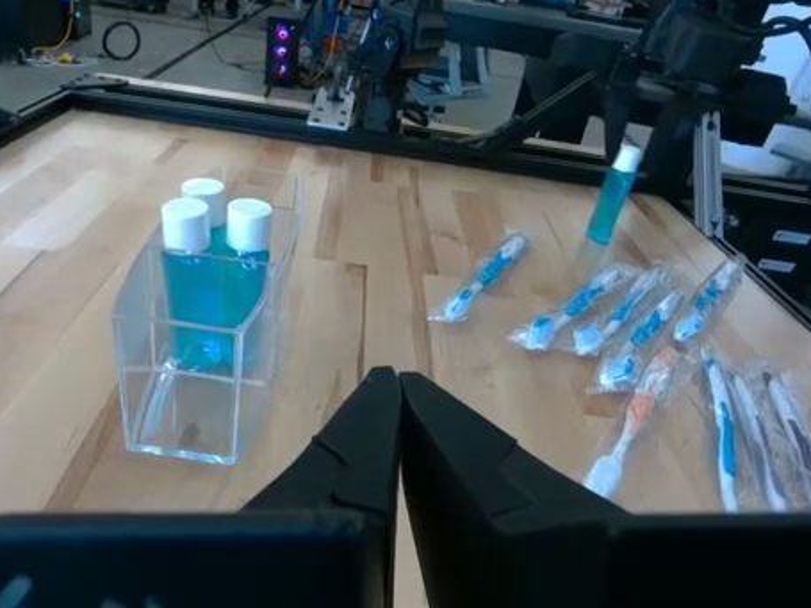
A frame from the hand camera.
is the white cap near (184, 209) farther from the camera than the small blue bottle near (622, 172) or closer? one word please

closer

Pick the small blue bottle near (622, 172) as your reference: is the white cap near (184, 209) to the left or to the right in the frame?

left

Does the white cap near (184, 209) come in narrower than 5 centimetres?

yep

